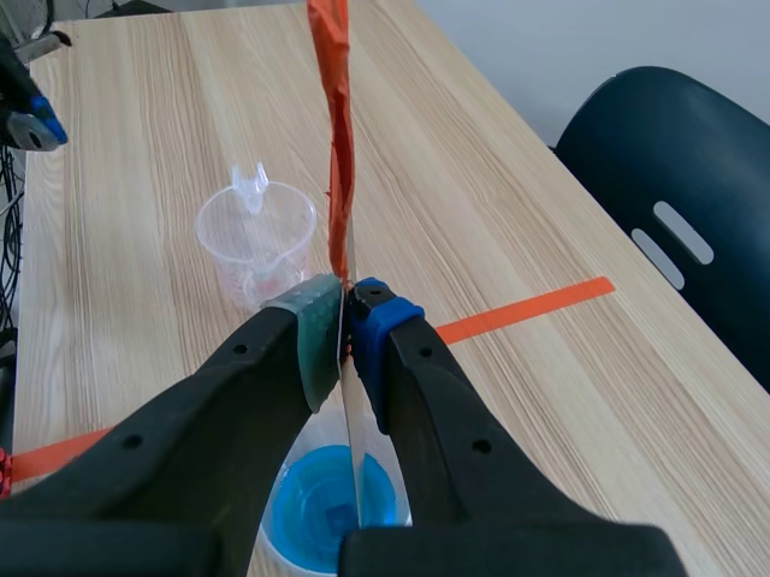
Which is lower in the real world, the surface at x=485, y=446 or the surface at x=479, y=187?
surface at x=479, y=187
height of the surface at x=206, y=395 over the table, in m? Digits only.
0.294
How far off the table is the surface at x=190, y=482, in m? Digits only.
0.293
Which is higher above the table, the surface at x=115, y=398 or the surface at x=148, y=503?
surface at x=148, y=503
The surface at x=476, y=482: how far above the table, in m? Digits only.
0.304
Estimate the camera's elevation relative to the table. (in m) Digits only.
0.365
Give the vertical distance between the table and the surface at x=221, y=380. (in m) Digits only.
0.292
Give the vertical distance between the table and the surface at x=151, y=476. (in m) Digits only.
0.301
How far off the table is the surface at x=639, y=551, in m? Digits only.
0.317
